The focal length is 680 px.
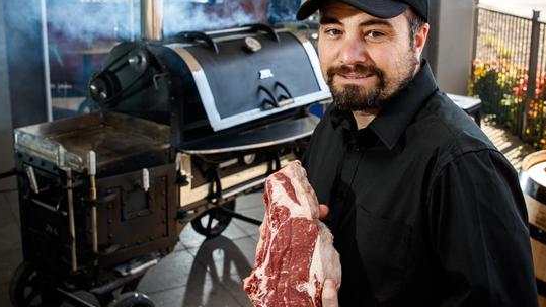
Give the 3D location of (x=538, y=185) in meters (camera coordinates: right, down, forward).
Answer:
(1.49, 0.18, 3.81)

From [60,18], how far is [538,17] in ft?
17.2

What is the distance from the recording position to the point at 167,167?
459 centimetres

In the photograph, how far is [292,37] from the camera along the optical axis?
5.79 m

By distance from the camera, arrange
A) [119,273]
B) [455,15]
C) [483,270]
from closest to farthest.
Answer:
1. [483,270]
2. [119,273]
3. [455,15]

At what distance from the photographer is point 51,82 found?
804 centimetres

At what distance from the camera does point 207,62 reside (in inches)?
191

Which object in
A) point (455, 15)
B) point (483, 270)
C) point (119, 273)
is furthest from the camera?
point (455, 15)

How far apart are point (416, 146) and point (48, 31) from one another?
667 cm

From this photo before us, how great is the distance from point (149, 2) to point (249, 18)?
3375mm

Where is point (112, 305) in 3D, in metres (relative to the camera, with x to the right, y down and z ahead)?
(-1.04, 0.99, 4.47)

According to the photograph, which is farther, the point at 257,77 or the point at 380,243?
the point at 257,77

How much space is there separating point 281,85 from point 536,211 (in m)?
2.25

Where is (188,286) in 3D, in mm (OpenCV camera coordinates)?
(-690, 1089, 5630)

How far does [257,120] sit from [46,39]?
11.3ft

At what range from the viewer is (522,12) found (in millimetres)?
7346

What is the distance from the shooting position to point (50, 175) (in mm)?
4372

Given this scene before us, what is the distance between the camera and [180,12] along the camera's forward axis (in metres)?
7.74

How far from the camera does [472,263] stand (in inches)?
70.3

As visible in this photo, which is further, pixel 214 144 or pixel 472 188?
pixel 214 144

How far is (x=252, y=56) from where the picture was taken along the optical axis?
526 cm

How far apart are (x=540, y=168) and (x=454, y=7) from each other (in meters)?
4.35

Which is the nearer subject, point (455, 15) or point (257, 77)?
point (257, 77)
